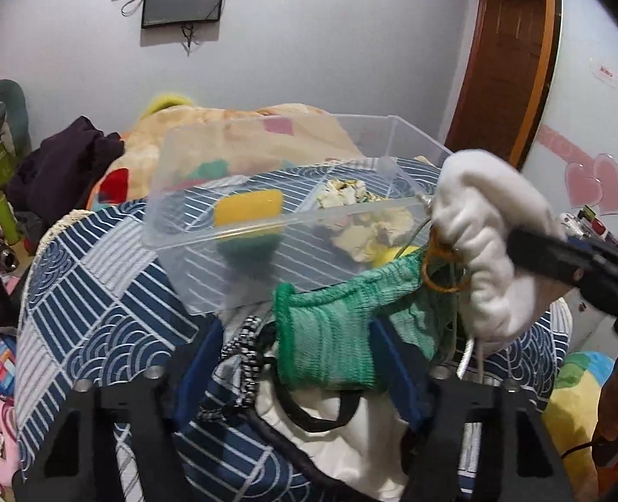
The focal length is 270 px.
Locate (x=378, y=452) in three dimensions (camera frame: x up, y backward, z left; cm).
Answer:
(-10.3, -10.4, -3.7)

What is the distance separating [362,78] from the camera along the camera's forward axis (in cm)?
146.0

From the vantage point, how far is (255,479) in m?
0.10

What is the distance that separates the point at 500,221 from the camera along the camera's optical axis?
0.310ft

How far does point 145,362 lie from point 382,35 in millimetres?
1956

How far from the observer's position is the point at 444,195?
0.342ft

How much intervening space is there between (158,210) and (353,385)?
0.13 metres

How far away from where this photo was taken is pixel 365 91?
1.54 metres

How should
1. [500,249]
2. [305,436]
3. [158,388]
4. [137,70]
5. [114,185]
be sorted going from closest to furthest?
[158,388] → [500,249] → [305,436] → [114,185] → [137,70]

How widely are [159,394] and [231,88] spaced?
154.4 cm

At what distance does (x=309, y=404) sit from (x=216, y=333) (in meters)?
0.06

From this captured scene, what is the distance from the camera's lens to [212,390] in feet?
0.43

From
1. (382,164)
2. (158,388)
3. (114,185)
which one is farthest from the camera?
(114,185)

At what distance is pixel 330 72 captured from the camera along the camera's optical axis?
1.37 m

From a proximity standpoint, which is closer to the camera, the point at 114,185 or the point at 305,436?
the point at 305,436

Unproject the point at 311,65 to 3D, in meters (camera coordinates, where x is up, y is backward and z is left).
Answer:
(1.097, -1.295, -0.025)

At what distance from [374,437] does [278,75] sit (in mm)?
1616

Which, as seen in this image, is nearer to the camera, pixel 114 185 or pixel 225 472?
pixel 225 472

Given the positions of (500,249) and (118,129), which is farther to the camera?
(118,129)

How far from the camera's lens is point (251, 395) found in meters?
0.11

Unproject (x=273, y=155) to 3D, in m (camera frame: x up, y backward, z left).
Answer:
(0.103, -0.272, 0.037)

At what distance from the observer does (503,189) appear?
0.09 metres

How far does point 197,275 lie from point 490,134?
2.23 meters
